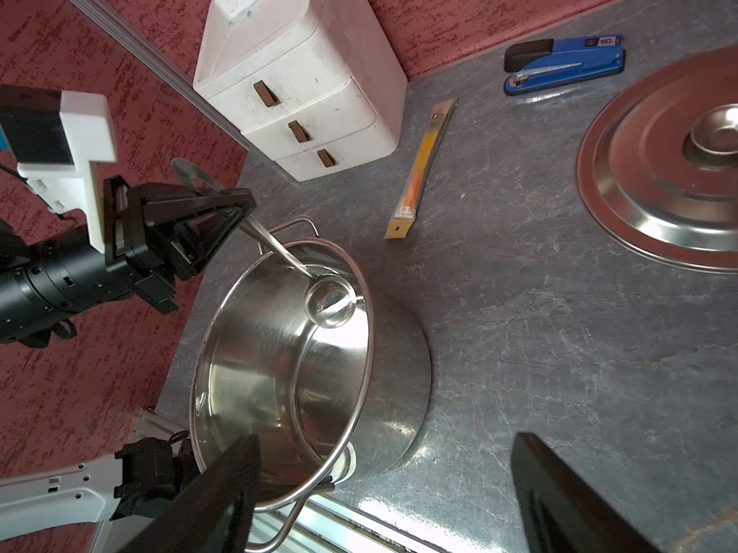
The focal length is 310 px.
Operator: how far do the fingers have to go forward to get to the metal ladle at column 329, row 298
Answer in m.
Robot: 0.362
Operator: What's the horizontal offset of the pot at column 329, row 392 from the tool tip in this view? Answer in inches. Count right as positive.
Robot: -3.2
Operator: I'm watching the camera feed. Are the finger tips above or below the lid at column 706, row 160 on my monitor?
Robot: below
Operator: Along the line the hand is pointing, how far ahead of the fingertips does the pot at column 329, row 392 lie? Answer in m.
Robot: 0.288
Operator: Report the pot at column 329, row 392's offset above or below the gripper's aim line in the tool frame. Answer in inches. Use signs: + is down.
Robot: 10.6
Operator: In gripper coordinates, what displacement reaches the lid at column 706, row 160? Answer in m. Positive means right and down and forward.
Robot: 0.335, -0.043, 0.281
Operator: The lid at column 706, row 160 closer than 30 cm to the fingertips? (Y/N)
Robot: N
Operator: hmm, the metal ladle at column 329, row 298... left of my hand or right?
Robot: left
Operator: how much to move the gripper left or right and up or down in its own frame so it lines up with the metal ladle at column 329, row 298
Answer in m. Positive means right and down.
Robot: -0.085, 0.161
